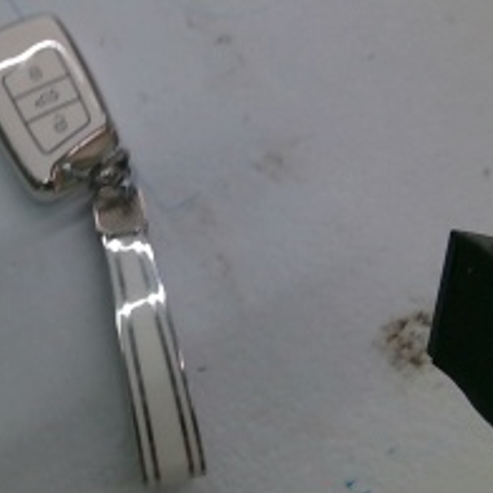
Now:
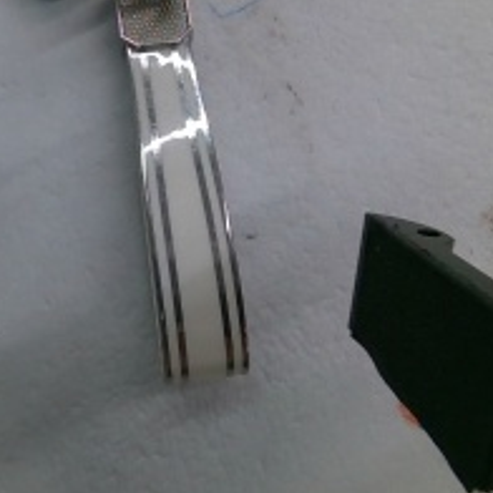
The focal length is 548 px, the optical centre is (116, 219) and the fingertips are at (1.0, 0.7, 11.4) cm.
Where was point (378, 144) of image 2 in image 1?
[288, 294]
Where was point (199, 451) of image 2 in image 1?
out of view
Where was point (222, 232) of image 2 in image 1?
[179, 373]
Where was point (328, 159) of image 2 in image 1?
[253, 307]
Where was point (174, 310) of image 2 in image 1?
[147, 431]
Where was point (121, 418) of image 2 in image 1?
out of view
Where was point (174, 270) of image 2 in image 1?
[145, 404]
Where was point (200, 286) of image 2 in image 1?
[165, 413]
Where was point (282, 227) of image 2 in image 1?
[225, 360]
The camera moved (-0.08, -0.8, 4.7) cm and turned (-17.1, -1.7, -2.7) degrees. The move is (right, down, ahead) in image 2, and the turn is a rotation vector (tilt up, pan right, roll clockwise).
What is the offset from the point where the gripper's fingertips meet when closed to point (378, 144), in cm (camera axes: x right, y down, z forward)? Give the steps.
In image 1: (288, 294)
Lens distortion: small
Without the rotation = (288, 294) rotated by (17.1, 1.7, 2.7) degrees = (307, 138)
Shift in x = 307 − 378 = -71 px
Pixels from centre = 307 − 116 = 191 px
Depth = (focal length × move right − pixels from centre × move ahead) / shift = (548 × (-0.08) − 191 × 4.7) / (-71) = (-43.84 − 897.7) / (-71) = -941.54 / (-71) = 13.3 cm
Right of the camera = (x − centre x) × depth / focal length = (378 − 116) × 13.3 / 548 = 6.4 cm
Down from the camera = (y − centre y) × depth / focal length = (144 − 219) × 13.3 / 548 = -1.8 cm
From the fingertips = (right, down, depth) − fingertips = (6.4, -1.8, 13.3) − (1.0, 0.7, 11.4) = (5.4, -2.5, 1.9) cm
Between the fingers? no
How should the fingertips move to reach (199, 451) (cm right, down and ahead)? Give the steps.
In image 1: out of view, so can't triangulate
Depth ≈ 12.7 cm
Right of the camera = (x − centre x) × depth / focal length = (199 − 116) × 12.7 / 548 = 1.9 cm
Down from the camera = (y − centre y) × depth / focal length = (451 − 219) × 12.7 / 548 = 5.4 cm
From the fingertips = (right, down, depth) − fingertips = (1.9, 5.4, 12.7) − (1.0, 0.7, 11.4) = (0.9, 4.7, 1.3) cm
Between the fingers? no
